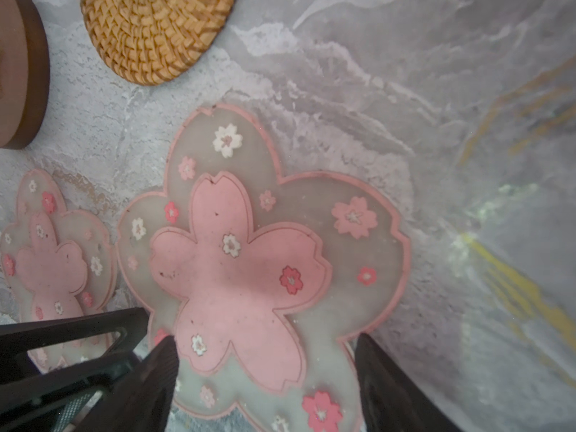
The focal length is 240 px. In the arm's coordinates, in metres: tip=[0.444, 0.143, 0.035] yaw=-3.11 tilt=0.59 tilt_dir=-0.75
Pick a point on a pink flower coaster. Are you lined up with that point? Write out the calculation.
Pink flower coaster: pixel (265, 267)
Spot straight below the gripper: (277, 327)
Offset right in the picture: about -0.005 m
Offset up in the picture: about 0.025 m
Picture right, in the arm's axes = (cos(yaw), sin(yaw)) = (cos(-3.11), sin(-3.11)) = (-1.000, -0.032)
Picture up, in the arm's axes = (-sin(yaw), cos(yaw)) = (0.032, -1.000)
Move = offset right * picture right + offset up * picture up = -0.005 * (-1.000, -0.032) + 0.025 * (0.032, -1.000) = (0.006, -0.025) m
New position = tip + move = (0.444, 0.143) + (0.006, -0.025) = (0.450, 0.118) m
Length of the move = sqrt(0.006^2 + (-0.025)^2) = 0.026 m
Lined up (within 0.02 m)? 0.026 >= 0.02, so no
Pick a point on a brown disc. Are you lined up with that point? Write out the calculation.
Brown disc: pixel (4, 47)
Spot straight below the gripper: (277, 327)
Offset right in the picture: about -0.204 m
Offset up in the picture: about 0.156 m
Picture right, in the arm's axes = (cos(yaw), sin(yaw)) = (cos(-3.11), sin(-3.11)) = (-1.000, -0.032)
Picture up, in the arm's axes = (-sin(yaw), cos(yaw)) = (0.032, -1.000)
Move = offset right * picture right + offset up * picture up = -0.204 * (-1.000, -0.032) + 0.156 * (0.032, -1.000) = (0.209, -0.149) m
New position = tip + move = (0.444, 0.143) + (0.209, -0.149) = (0.653, -0.006) m
Length of the move = sqrt(0.209^2 + (-0.149)^2) = 0.257 m
Lined up (within 0.02 m)? 0.257 >= 0.02, so no
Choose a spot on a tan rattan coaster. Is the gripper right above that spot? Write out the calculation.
Tan rattan coaster: pixel (150, 36)
Spot straight below the gripper: (277, 327)
Offset right in the picture: about -0.063 m
Offset up in the picture: about 0.129 m
Picture right, in the arm's axes = (cos(yaw), sin(yaw)) = (cos(-3.11), sin(-3.11)) = (-1.000, -0.032)
Picture up, in the arm's axes = (-sin(yaw), cos(yaw)) = (0.032, -1.000)
Move = offset right * picture right + offset up * picture up = -0.063 * (-1.000, -0.032) + 0.129 * (0.032, -1.000) = (0.067, -0.127) m
New position = tip + move = (0.444, 0.143) + (0.067, -0.127) = (0.511, 0.016) m
Length of the move = sqrt(0.067^2 + (-0.127)^2) = 0.144 m
Lined up (within 0.02 m)? 0.144 >= 0.02, so no
